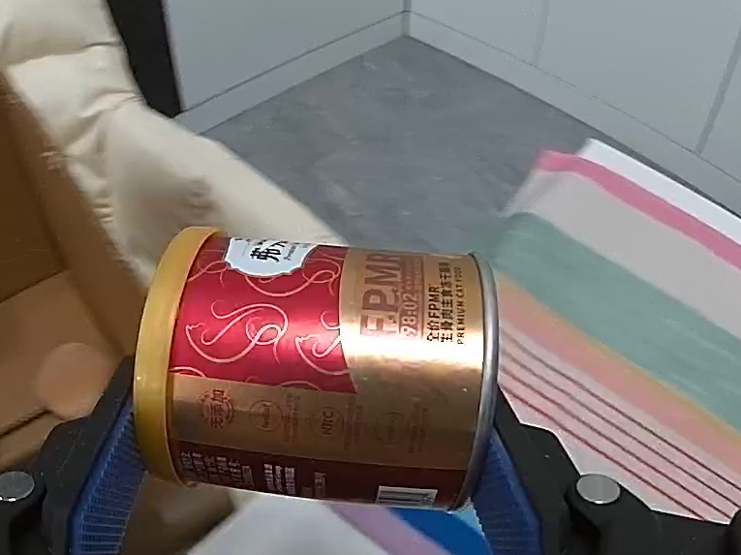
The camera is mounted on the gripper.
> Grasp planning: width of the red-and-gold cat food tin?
Probably around 6.0 centimetres.
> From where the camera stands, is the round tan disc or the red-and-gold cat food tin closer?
The red-and-gold cat food tin.
